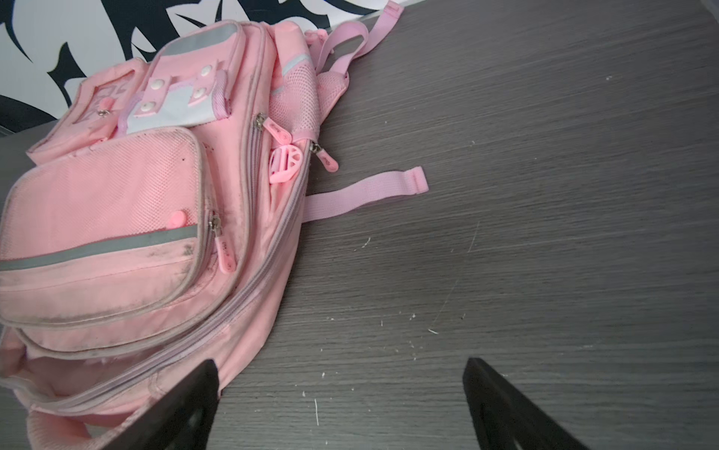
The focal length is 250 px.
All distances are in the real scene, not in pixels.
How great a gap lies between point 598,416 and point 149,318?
0.32 m

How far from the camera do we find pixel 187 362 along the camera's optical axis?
0.18 m

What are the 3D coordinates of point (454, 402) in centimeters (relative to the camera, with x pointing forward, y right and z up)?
(17.8, 7.7, -11.6)

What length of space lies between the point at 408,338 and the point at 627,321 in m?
0.14

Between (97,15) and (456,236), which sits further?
(97,15)

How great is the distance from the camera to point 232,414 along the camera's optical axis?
21.7cm

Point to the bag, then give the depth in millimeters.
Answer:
(116, 214), 218 millimeters

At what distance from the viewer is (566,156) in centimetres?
21.7

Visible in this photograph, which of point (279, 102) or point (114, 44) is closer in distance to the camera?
point (279, 102)

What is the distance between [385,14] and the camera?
13.19 inches

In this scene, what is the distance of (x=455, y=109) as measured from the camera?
0.26m

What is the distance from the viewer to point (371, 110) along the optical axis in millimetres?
294

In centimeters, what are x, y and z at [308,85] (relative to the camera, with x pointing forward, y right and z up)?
(25.6, -3.8, 13.4)

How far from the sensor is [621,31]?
0.24 m

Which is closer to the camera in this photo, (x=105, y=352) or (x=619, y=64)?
(x=105, y=352)

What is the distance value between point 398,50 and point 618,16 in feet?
0.71

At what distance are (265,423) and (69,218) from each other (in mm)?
246

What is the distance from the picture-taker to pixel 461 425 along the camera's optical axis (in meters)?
0.17
